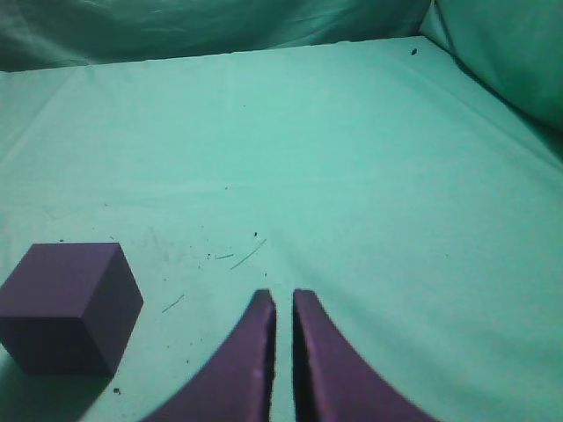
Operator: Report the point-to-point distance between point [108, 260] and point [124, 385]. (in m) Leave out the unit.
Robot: 0.070
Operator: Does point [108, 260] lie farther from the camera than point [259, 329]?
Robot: yes
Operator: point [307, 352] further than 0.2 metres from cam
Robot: no
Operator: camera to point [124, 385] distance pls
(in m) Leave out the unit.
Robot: 0.243
